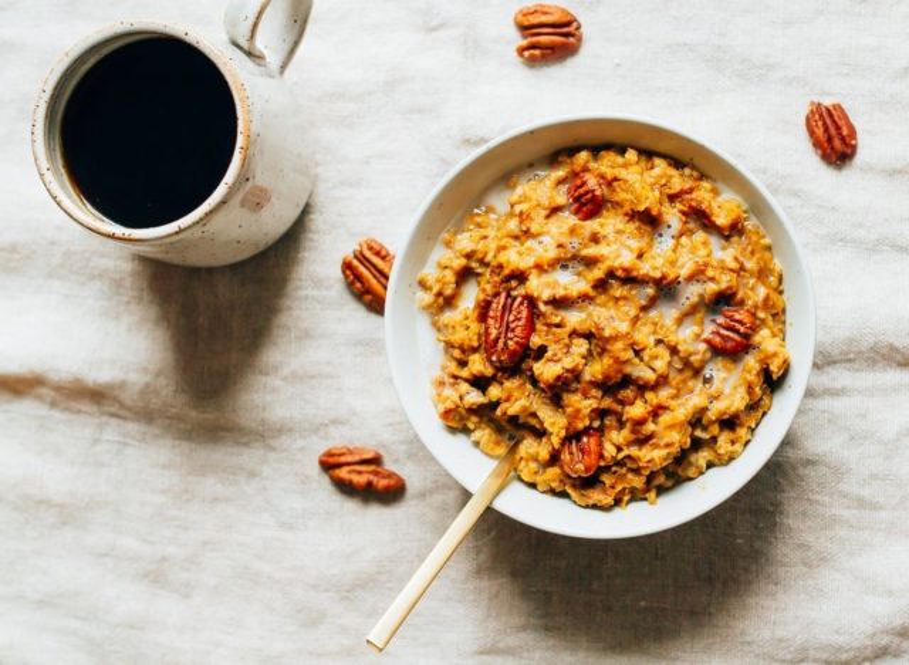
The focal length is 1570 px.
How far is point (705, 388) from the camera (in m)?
0.573
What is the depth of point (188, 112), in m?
0.591
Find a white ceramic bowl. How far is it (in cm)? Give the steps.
Location: (428, 351)
Edges: (419, 211), (769, 458)
Apparent size = √((769 − 419)² + (458 − 211)²) = 428 px
Actual size ≈ 16.1 cm
Distance = focal length × actual size / apparent size = 1570 × 16.1 / 428 = 59.1 cm
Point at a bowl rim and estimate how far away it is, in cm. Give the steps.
Location: (692, 139)
Edges: (411, 225), (803, 391)
Apparent size = √((803 − 411)² + (391 − 225)²) = 426 px
Actual size ≈ 16.1 cm
Distance = focal length × actual size / apparent size = 1570 × 16.1 / 426 = 59.3 cm
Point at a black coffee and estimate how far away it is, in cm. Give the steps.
Location: (149, 132)
Edges: (112, 220), (185, 43)
Apparent size = √((185 − 112)² + (220 − 43)²) = 191 px
Actual size ≈ 7.2 cm
Distance = focal length × actual size / apparent size = 1570 × 7.2 / 191 = 59.2 cm
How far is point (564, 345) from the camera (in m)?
0.565
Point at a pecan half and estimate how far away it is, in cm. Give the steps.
Location: (507, 328)
Edges: (499, 367), (514, 296)
Apparent size = √((514 − 499)² + (367 − 296)²) = 73 px
Actual size ≈ 2.6 cm
Distance = focal length × actual size / apparent size = 1570 × 2.6 / 73 = 55.9 cm
